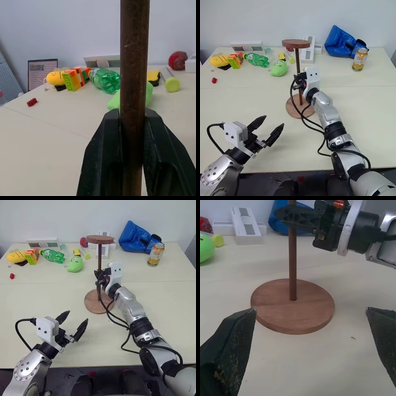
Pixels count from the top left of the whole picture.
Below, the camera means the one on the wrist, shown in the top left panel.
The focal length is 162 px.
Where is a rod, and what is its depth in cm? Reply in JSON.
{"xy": [134, 61], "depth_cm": 7.0}
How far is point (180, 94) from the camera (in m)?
0.369
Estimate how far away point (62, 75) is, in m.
0.547
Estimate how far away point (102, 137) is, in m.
0.068
